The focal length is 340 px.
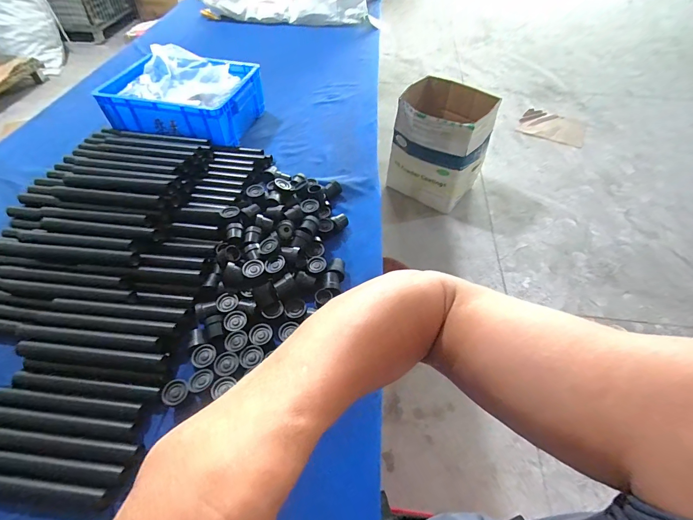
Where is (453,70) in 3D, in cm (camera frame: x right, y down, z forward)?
(72.6, -128.5, 228.4)

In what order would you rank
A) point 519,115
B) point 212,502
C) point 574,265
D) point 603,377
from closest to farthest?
point 212,502 → point 603,377 → point 574,265 → point 519,115

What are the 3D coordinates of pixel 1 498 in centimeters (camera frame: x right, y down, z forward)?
(-42.9, 29.6, 41.9)

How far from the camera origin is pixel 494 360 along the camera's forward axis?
21.5 centimetres

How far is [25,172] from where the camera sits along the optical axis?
2.648 feet

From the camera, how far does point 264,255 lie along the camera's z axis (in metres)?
0.579

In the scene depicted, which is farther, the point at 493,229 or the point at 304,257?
the point at 493,229

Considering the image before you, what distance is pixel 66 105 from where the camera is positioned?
0.941 m

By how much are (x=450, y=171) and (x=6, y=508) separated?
1530 millimetres

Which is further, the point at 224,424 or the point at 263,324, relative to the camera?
the point at 263,324

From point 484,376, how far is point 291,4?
1.575 metres

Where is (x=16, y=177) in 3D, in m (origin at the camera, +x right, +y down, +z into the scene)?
(-0.773, -0.193, 0.789)

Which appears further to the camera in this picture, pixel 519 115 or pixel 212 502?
pixel 519 115

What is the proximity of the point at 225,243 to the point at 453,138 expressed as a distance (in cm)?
107.9

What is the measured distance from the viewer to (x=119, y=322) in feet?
1.737

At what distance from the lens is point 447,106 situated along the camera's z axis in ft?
5.054

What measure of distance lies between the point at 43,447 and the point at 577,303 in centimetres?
166.6

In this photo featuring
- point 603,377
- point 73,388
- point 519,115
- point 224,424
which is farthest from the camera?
point 519,115

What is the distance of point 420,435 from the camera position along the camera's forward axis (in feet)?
3.550

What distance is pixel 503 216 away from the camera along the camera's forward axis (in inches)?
64.14

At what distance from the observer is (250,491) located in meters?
0.125

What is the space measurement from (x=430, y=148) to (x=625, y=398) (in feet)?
4.631

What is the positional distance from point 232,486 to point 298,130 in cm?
89.0
